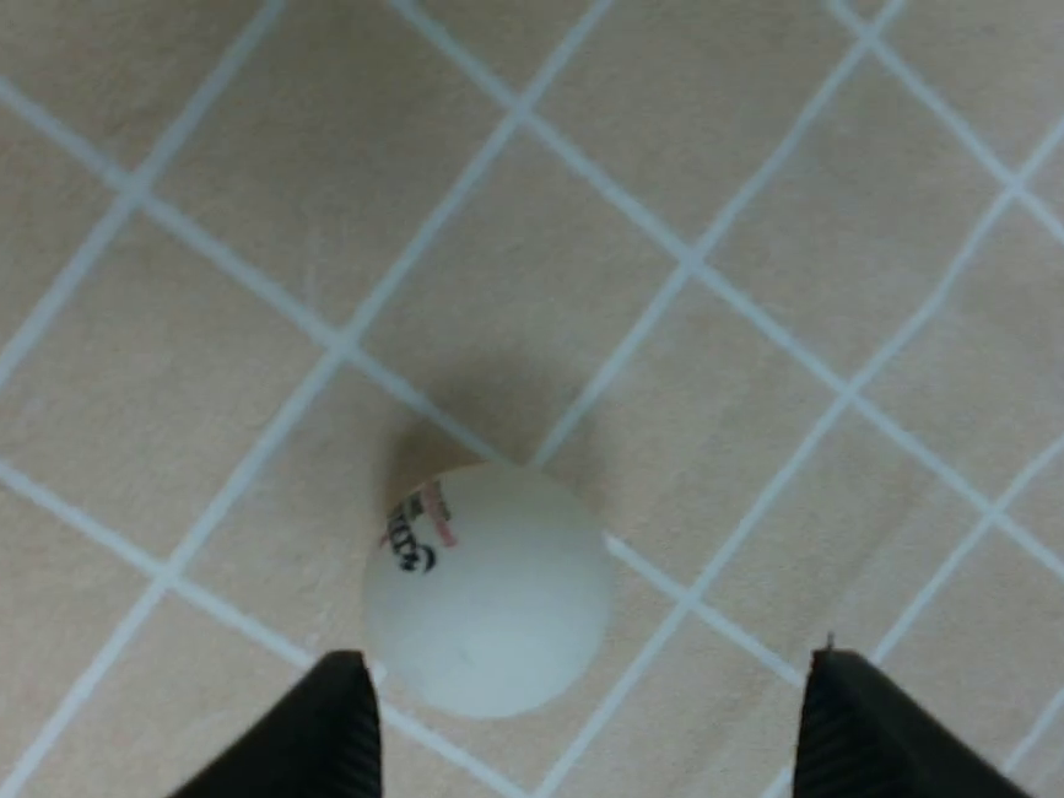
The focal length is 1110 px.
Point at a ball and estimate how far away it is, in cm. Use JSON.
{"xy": [490, 566], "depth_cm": 15.8}
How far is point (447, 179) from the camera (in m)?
0.183
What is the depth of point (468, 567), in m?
0.157
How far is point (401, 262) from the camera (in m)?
0.184
